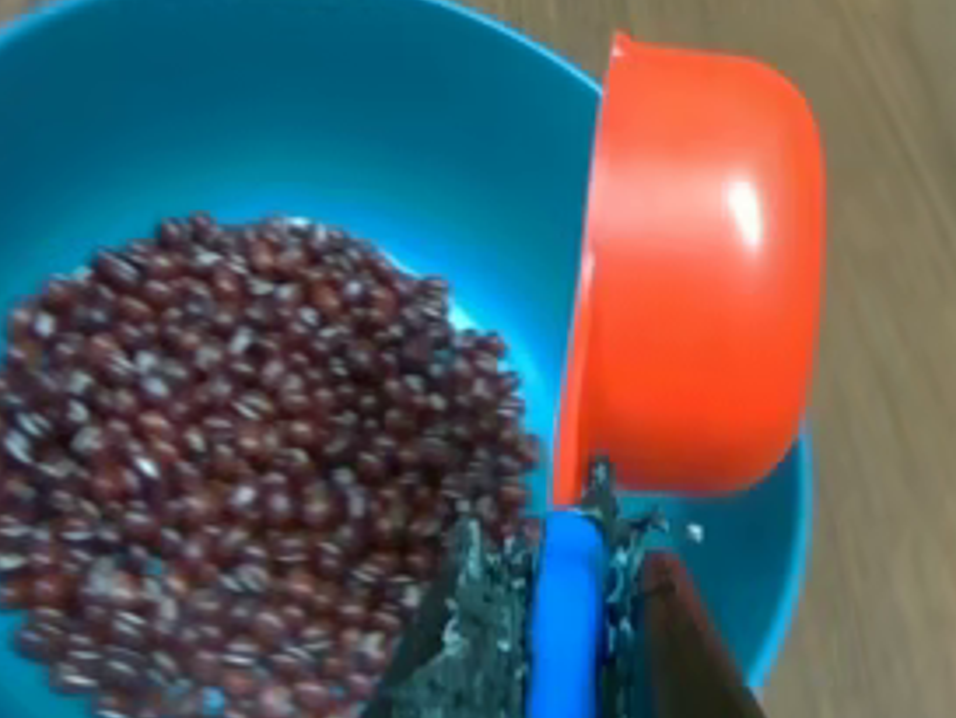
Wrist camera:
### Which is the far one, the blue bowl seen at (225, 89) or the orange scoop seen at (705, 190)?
I think the blue bowl.

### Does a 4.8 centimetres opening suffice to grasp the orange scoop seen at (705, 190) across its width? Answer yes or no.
Yes

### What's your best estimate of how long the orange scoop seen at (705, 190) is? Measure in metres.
Roughly 0.054 metres at its longest.

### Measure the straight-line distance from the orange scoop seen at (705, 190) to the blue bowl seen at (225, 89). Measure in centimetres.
approx 14.4 centimetres

